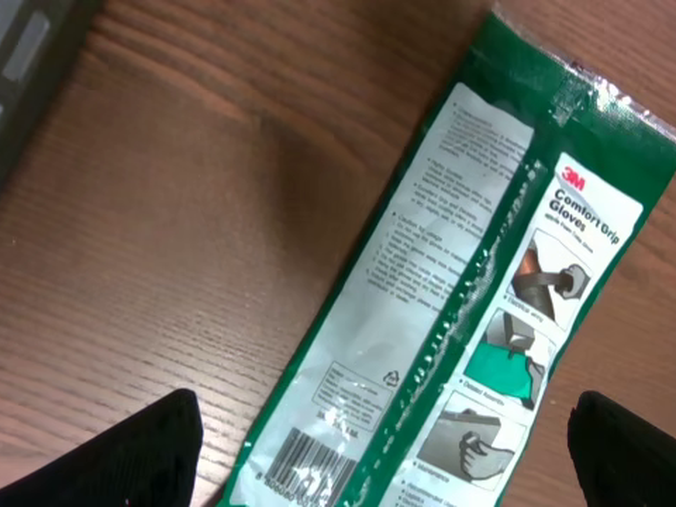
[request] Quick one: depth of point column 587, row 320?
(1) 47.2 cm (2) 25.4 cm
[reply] 2
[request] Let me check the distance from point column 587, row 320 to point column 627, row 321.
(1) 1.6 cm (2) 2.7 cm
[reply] 2
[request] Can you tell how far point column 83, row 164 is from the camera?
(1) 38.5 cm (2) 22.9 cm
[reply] 2
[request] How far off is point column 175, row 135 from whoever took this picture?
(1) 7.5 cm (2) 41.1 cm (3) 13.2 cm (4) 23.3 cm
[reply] 4
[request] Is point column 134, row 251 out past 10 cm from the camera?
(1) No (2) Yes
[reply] 2
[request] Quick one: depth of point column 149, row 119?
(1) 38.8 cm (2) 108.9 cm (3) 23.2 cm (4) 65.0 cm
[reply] 3
